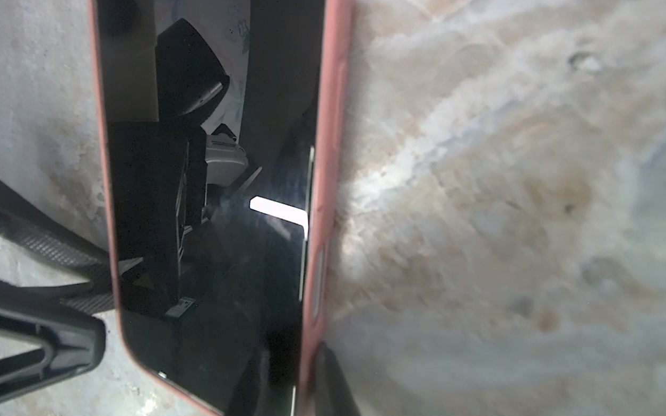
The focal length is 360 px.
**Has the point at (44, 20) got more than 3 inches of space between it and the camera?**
yes

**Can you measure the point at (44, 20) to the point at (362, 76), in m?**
Best guess: 0.12 metres.

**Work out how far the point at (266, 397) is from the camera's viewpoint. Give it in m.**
I'd say 0.08 metres.

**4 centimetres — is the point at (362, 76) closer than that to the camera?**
no

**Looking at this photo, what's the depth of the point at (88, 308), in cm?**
I'd say 13 centimetres.

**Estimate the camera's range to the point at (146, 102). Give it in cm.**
Maybe 9 centimetres.

